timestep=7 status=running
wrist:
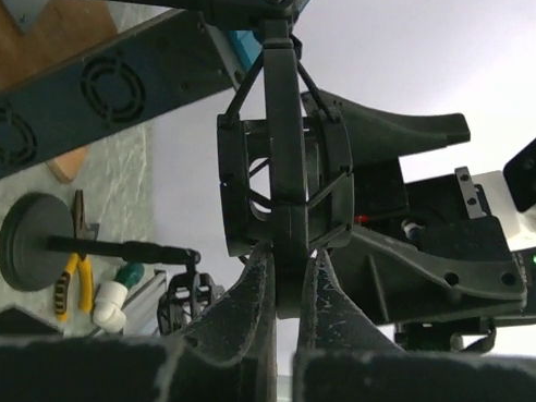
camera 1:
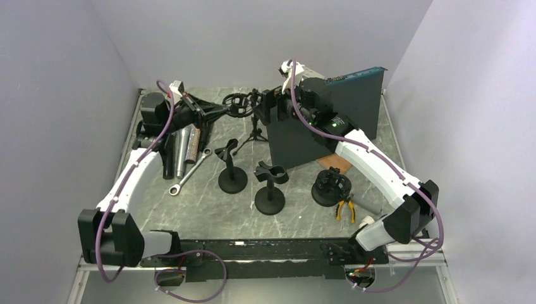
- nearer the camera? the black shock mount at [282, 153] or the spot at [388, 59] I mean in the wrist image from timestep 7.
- The black shock mount at [282, 153]
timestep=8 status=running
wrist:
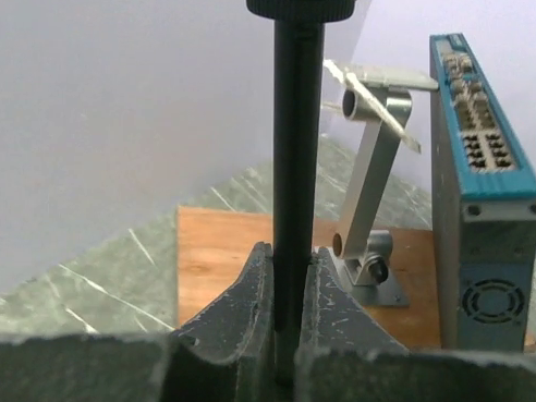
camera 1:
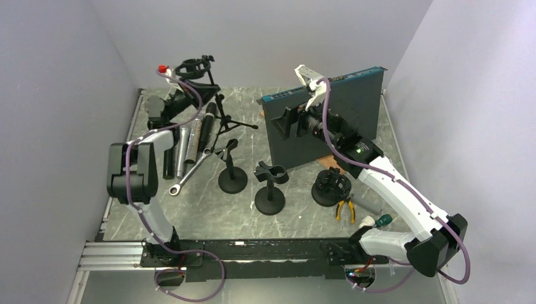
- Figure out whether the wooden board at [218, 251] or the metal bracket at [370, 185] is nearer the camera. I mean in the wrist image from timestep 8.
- The metal bracket
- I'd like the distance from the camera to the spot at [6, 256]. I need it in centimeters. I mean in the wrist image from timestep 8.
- Approximately 45.6 cm
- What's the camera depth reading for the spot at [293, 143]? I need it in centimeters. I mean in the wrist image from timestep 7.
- Approximately 13.6 cm
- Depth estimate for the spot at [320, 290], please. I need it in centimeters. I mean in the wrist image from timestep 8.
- Approximately 10.2 cm
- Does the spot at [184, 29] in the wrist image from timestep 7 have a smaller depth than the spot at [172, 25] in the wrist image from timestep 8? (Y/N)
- Y
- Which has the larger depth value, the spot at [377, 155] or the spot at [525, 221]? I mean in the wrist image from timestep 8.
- The spot at [377, 155]
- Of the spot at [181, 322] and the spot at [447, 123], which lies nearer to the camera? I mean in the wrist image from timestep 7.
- The spot at [447, 123]
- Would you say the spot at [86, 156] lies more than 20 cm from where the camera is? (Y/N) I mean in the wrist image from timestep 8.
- Y
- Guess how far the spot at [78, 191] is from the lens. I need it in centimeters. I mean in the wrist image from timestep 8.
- Approximately 49.1 cm
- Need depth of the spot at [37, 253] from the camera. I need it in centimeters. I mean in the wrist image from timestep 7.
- Approximately 53.4 cm
